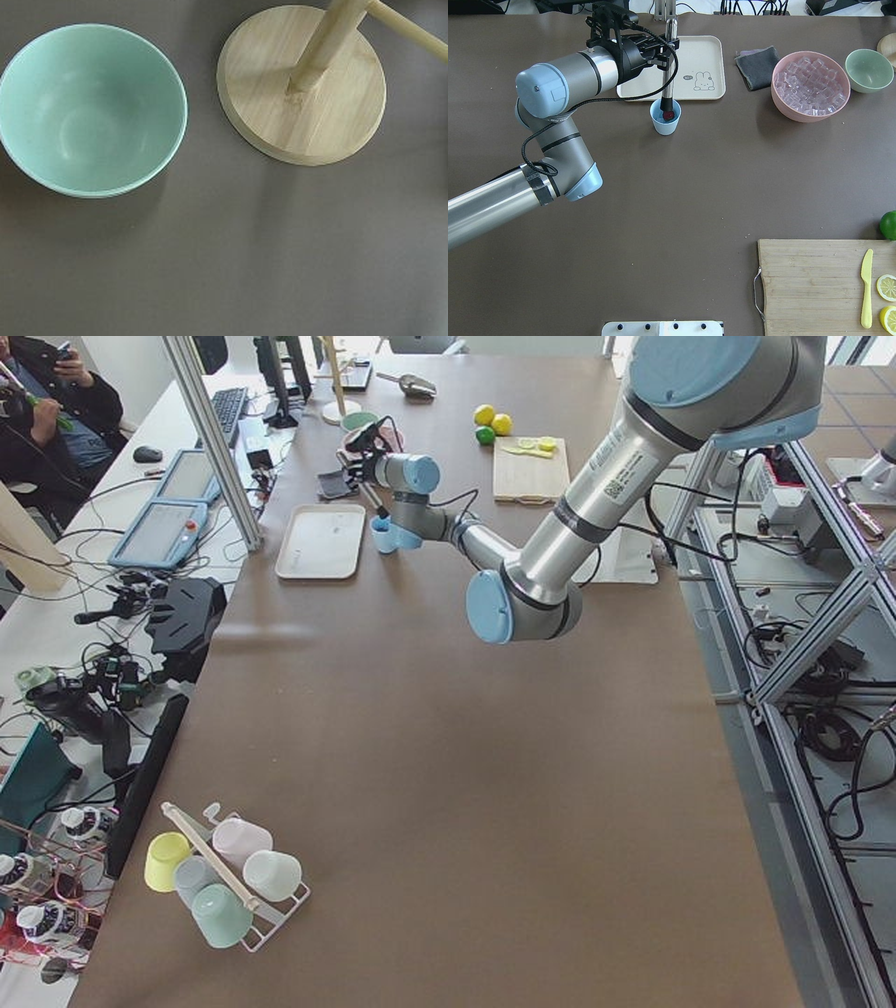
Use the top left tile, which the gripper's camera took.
(1) At what distance from the camera does the pale-green bowl at [93, 111] appear?
Solution: Looking through the camera, the pale-green bowl at [93, 111] is about 47.2 cm away.
(2) how far away is the point at [205, 260] from the camera in this shot
Solution: The point at [205, 260] has a depth from the camera of 45.9 cm.
(3) Report the depth value at the point at [441, 300].
Solution: The scene depth at the point at [441, 300] is 48.1 cm.
